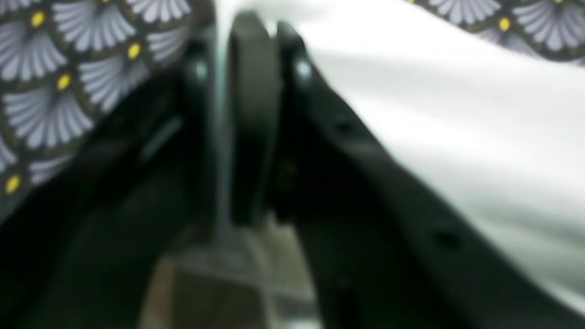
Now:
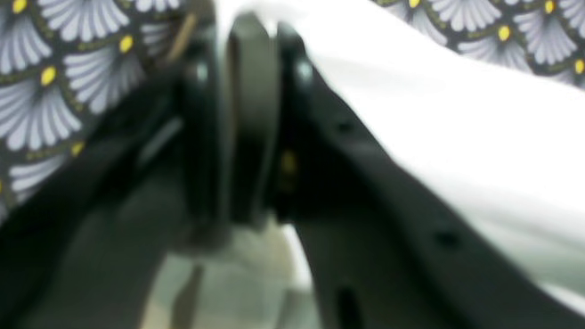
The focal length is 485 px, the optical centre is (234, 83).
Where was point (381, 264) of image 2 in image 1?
on the gripper
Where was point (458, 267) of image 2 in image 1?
on the gripper
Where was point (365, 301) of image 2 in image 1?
on the gripper
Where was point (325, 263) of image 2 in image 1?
on the gripper
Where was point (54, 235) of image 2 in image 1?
on the gripper
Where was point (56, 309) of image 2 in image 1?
on the gripper
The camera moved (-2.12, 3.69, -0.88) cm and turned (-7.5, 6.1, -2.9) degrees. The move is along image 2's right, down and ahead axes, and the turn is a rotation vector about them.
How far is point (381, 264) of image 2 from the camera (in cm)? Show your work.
Same point in image 1: it moves with the camera, so can't triangulate
Depth ≈ 6.6 cm
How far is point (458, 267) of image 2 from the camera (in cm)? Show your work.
Same point in image 1: it moves with the camera, so can't triangulate
Depth ≈ 5.8 cm
